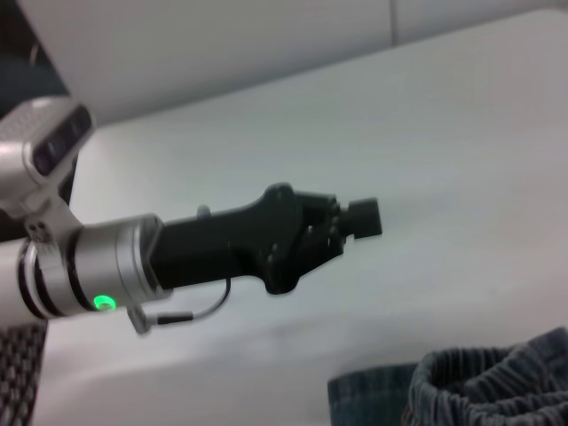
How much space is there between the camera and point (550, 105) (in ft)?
1.702

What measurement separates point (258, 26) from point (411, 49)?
7.12 inches

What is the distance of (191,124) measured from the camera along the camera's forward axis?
2.069 feet

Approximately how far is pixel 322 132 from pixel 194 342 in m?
0.260

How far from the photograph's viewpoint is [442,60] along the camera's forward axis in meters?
0.609

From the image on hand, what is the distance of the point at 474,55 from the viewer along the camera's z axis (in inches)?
23.65

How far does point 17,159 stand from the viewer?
0.866ft

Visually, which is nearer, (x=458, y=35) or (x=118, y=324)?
(x=118, y=324)

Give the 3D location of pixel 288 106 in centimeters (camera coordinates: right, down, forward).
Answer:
(-0.1, -12.4, 61.3)

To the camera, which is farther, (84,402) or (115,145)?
(115,145)

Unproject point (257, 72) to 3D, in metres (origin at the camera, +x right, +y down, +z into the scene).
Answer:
(-0.039, -0.175, 0.663)

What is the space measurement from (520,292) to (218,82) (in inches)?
17.01

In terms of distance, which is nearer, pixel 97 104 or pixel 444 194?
pixel 444 194

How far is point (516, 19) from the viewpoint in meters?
0.632

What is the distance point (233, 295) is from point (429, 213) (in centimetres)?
18.0

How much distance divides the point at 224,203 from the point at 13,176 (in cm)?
27.2

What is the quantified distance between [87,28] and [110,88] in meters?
0.075

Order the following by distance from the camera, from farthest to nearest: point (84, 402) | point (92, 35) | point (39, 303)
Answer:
point (92, 35), point (84, 402), point (39, 303)

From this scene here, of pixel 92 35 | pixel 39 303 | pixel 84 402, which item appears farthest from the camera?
pixel 92 35

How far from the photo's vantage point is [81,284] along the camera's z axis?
29.7 centimetres

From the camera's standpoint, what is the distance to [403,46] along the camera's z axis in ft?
2.109

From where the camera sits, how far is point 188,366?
0.411m

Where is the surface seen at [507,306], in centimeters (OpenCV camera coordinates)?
(15.4, 6.5, 38.3)
